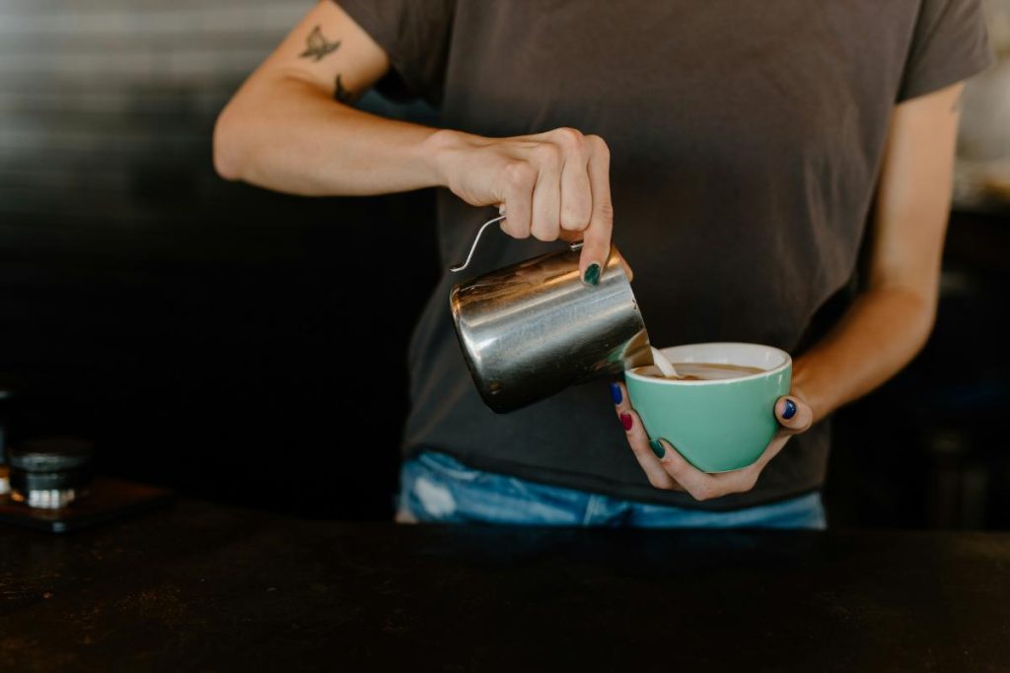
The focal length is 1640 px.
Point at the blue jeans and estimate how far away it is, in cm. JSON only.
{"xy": [566, 505], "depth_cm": 124.1}
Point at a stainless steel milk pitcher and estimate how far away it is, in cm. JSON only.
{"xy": [544, 326], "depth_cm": 105.7}
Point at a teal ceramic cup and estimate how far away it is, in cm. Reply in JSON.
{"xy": [715, 404], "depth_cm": 104.4}
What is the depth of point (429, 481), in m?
1.285
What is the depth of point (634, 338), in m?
1.070
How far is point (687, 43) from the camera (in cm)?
122.1
